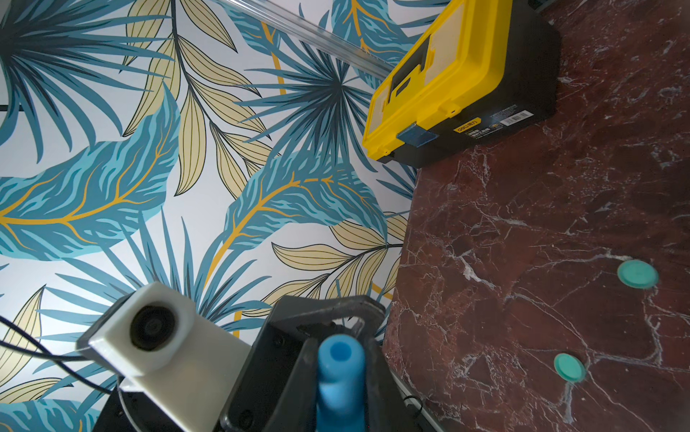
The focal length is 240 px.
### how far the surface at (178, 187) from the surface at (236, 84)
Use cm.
26.9

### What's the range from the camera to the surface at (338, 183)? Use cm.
67.8

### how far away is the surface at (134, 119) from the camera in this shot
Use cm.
52.4

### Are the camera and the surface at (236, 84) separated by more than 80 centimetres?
Nope

